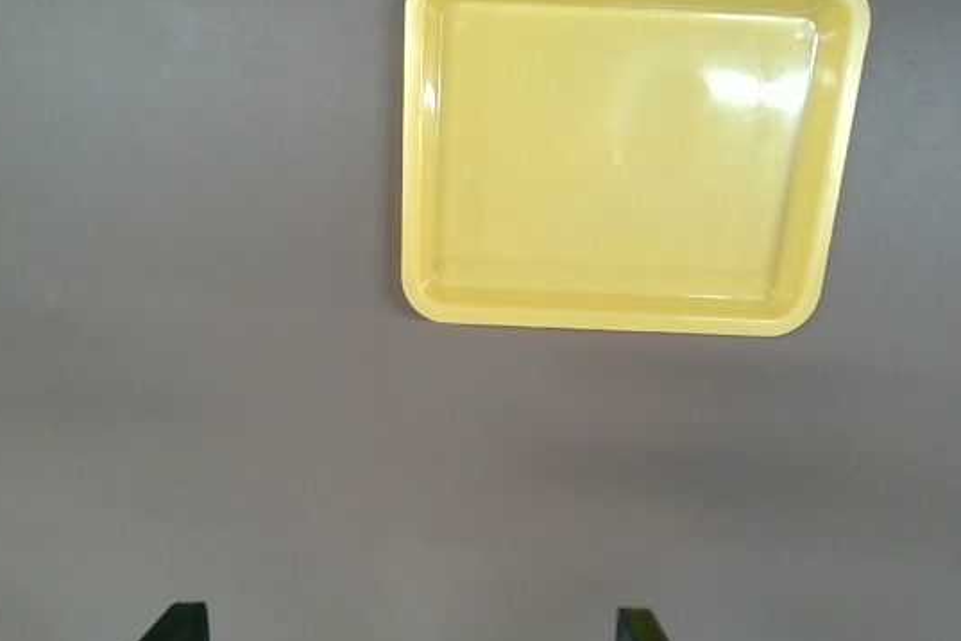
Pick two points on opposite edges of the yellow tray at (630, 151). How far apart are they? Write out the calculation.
Real span ~ 33.7 cm
Edge pixels: (403, 137), (844, 156)
Span in pixels = sqrt((844 - 403)**2 + (156 - 137)**2) = 441 px
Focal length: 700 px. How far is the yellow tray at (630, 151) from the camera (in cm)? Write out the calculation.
Depth = focal length * real span / span in pixels = 700 * 33.7 / 441 = 53.5 cm
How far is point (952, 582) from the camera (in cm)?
64.7
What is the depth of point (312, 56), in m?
0.529
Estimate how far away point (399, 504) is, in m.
0.634
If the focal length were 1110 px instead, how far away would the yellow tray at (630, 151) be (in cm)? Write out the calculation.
Depth = focal length * real span / span in pixels = 1110 * 33.7 / 441 = 84.8 cm
